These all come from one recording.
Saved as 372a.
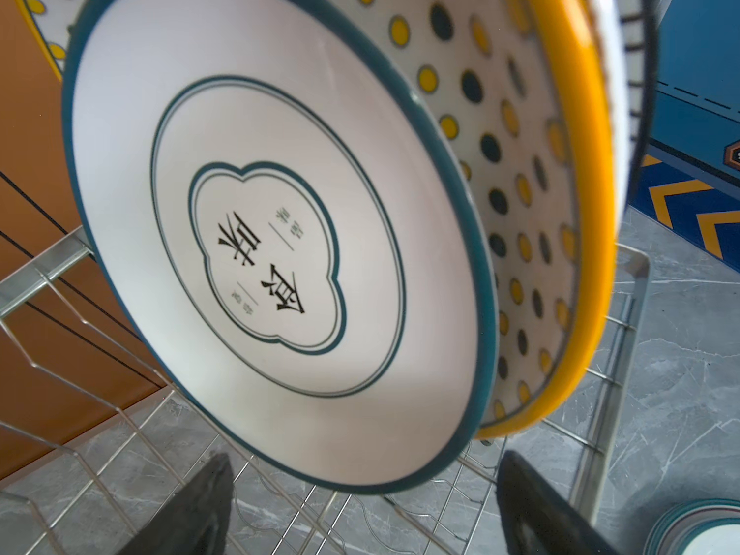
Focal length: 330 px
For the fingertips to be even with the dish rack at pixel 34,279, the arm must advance 95mm.
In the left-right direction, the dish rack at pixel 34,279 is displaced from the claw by 171mm to the left.
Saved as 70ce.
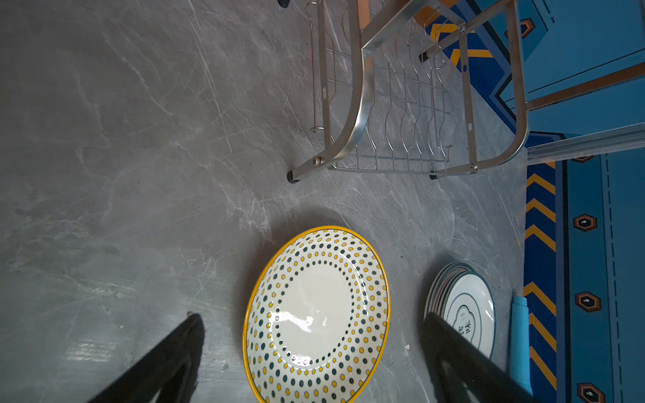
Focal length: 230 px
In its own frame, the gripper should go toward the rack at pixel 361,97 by 38mm to the right and 74mm up.
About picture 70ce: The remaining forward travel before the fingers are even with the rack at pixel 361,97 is 123mm.
